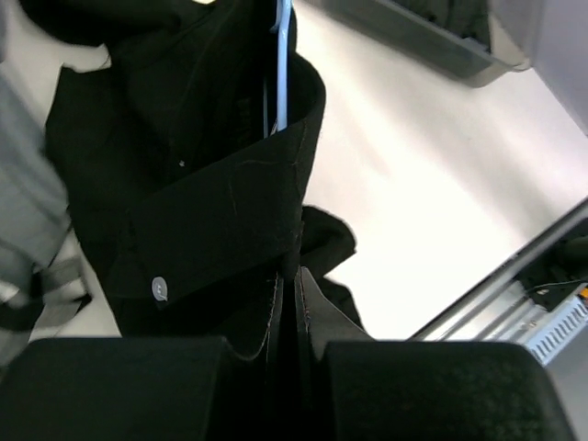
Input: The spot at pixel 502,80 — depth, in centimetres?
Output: 64.2 centimetres from the camera.
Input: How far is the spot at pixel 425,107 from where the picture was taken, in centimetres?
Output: Roughly 57.9 centimetres.
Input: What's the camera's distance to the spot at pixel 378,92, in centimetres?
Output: I'd say 56.4 centimetres.
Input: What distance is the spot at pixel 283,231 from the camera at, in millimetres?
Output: 129 millimetres or so.
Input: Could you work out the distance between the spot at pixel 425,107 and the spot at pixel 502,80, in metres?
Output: The distance is about 0.188 metres.
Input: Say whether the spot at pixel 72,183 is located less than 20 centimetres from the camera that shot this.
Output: No.
